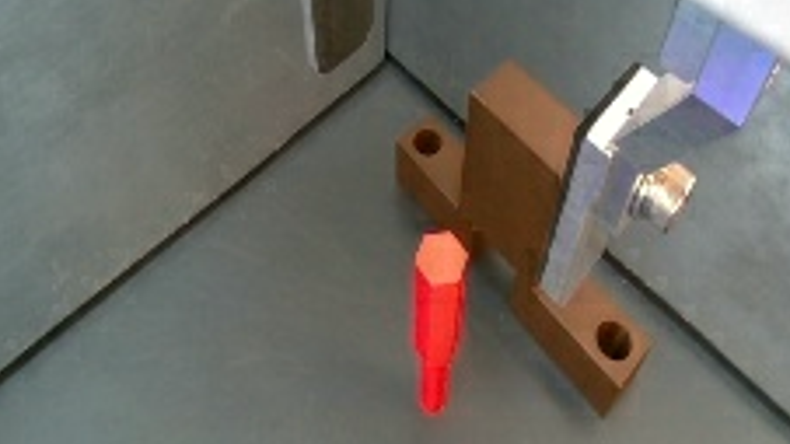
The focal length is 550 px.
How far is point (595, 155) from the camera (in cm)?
11.0
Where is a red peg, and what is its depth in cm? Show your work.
Location: (442, 263)
Endpoints: (418, 322), (460, 324)
Size in the image = √((460 - 418)² + (324 - 322)²) = 42 px
Real size ≈ 1.9 cm
Distance from the camera = focal length × real size / size in the image = 550 × 1.9 / 42 = 24.9 cm
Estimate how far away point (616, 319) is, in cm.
30.0
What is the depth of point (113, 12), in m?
0.33
